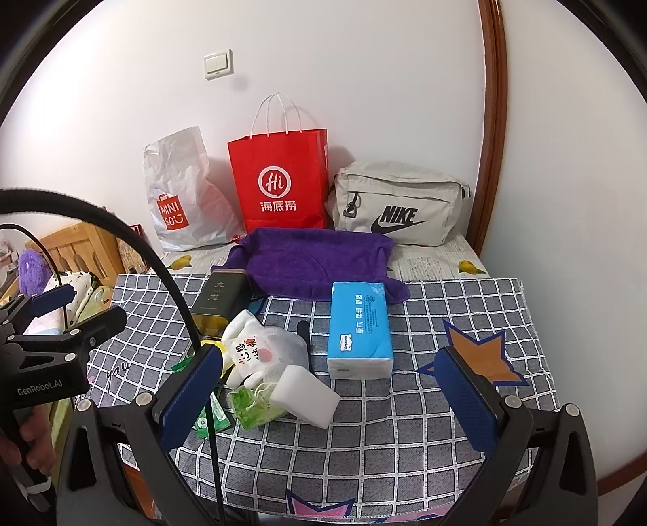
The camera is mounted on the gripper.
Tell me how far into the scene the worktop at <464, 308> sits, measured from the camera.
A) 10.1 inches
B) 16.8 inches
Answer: B)
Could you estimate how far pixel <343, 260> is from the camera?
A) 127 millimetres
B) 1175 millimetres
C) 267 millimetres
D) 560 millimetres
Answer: D)
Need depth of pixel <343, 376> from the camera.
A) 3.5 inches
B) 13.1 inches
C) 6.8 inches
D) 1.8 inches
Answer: B)
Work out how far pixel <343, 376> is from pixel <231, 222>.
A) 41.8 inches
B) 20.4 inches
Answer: B)
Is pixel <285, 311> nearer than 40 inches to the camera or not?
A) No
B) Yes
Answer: B)
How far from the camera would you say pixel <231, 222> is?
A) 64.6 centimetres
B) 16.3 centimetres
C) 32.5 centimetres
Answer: A)
